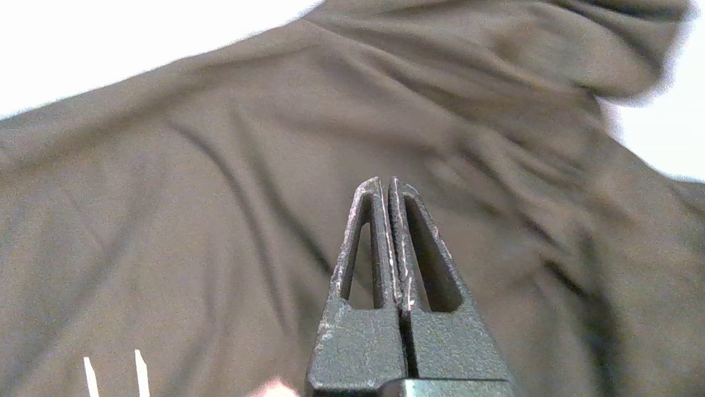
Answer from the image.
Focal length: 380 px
How far does the camera sit from point (677,23) (mm)? Answer: About 206mm.
What's the camera depth reading for point (291,332) (mm)? Answer: Close to 186mm.
What distance separates point (71,342) from the camera (mm)? Answer: The camera is 186mm from point (71,342).
Report the depth value at point (677,220). Measure in mm. Answer: Approximately 193mm.
Camera-to-point (75,49) range (mm)? Answer: Close to 231mm.
Roughly how far is point (291,332) from point (29,369) in the actual scene (mm)? Answer: They're about 132mm apart.
Please tell me the depth of point (29,369) as seen from the camera. Measure in mm. Answer: About 186mm from the camera.
From where this photo was taken, how far away is point (244,111) (mm)? Answer: Maybe 206mm.
